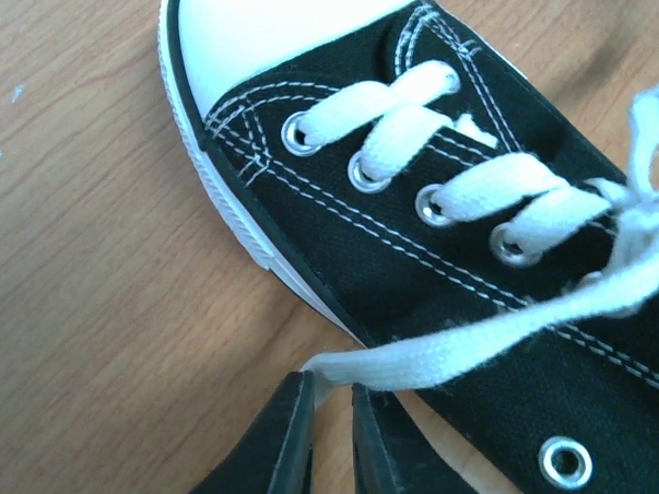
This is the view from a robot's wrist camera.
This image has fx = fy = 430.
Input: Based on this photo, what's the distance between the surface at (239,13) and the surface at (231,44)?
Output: approximately 0.4 inches
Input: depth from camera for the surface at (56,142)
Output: approximately 5.4 inches
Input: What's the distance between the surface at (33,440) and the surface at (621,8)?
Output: approximately 9.4 inches
